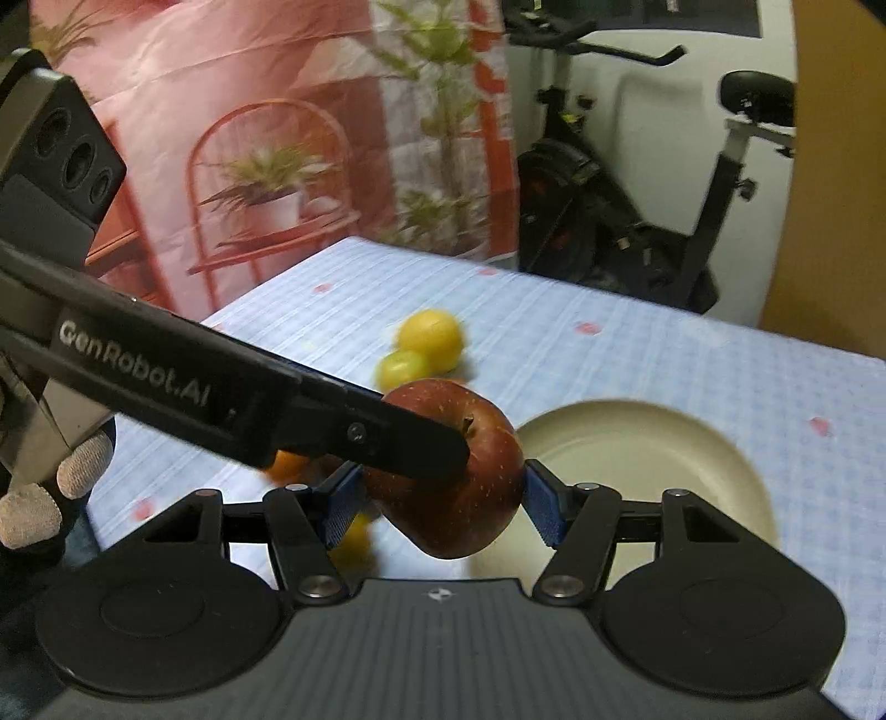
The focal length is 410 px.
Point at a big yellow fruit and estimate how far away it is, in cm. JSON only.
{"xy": [432, 333], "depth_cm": 33.8}
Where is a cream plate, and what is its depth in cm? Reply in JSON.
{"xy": [638, 448], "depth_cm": 26.3}
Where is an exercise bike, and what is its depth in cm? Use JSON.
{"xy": [586, 234], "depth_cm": 114.0}
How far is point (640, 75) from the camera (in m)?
0.956
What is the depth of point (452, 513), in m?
0.115
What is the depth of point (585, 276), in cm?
124.9
